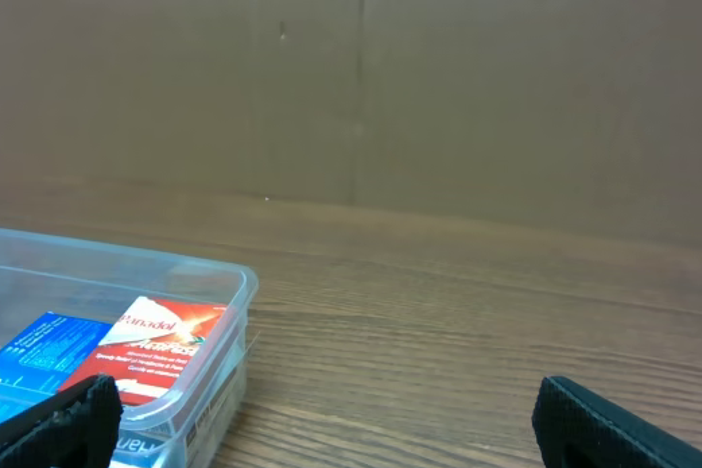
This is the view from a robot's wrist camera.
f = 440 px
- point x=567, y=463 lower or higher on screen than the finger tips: lower
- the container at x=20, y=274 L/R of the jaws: left
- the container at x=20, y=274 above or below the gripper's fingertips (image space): above
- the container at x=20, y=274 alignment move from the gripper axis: 9.5in left and 3.8in down
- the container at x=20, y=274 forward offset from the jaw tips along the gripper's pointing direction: 9.1in
